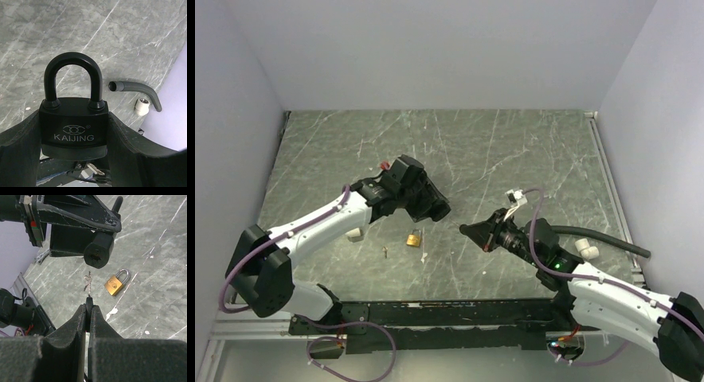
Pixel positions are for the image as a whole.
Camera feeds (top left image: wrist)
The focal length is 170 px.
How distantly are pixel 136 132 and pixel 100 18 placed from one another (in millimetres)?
246

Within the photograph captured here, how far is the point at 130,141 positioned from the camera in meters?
0.08

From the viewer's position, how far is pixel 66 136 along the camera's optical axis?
127 mm

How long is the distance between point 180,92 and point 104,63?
0.43 metres

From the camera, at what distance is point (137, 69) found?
0.46m

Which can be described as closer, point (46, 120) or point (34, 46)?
point (46, 120)

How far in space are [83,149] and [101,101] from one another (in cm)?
4.1

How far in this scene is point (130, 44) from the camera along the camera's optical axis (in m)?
0.38

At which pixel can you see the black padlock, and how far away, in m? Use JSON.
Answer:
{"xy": [73, 125], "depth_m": 0.123}

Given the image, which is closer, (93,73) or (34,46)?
(93,73)

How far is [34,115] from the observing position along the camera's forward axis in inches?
4.77

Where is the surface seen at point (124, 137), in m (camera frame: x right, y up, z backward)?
(0.016, -0.023, -0.089)

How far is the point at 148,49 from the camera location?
0.45 metres

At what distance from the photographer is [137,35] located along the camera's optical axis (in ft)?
1.27

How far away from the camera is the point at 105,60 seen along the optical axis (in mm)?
351

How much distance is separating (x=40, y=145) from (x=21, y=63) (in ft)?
0.48

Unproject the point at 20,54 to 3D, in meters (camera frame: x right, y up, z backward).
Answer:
(-0.101, 0.053, -0.224)
